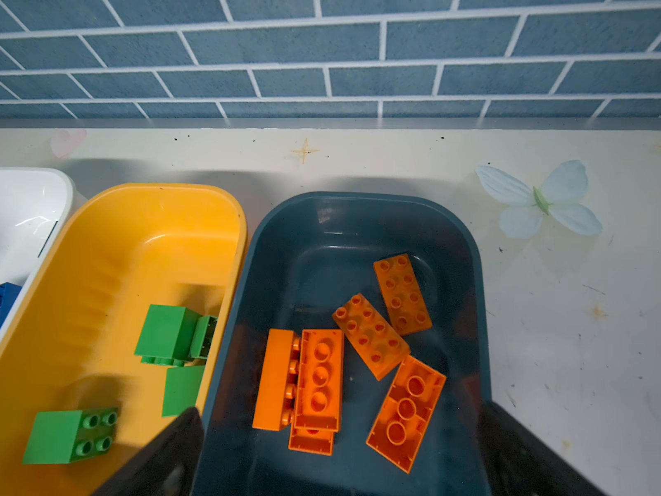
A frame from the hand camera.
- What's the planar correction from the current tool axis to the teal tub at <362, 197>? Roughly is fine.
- It's 2cm to the right and 3cm up.
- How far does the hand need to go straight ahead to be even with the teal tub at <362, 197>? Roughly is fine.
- Estimated 15cm.
